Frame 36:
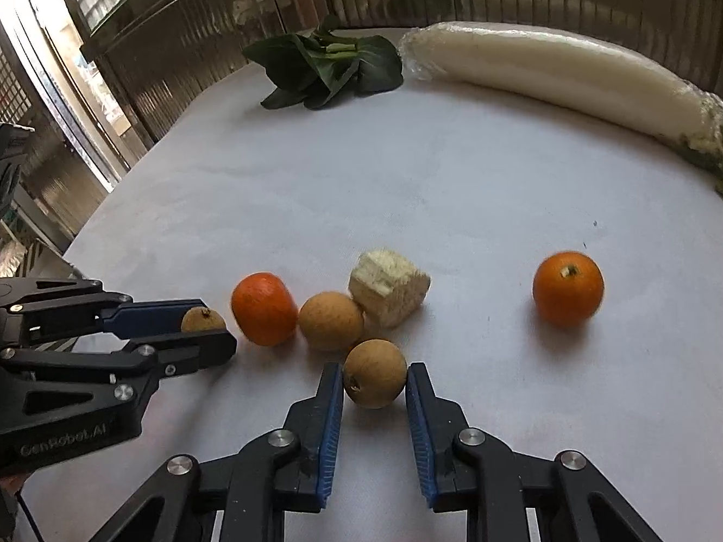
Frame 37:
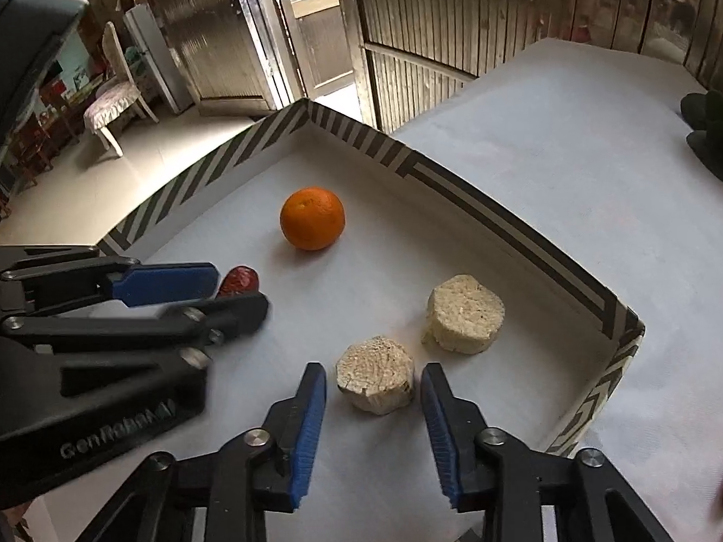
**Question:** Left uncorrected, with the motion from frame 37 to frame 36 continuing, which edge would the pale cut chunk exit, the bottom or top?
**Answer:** top

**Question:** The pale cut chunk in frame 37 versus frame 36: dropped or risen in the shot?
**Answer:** dropped

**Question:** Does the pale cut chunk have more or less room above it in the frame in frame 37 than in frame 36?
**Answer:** more

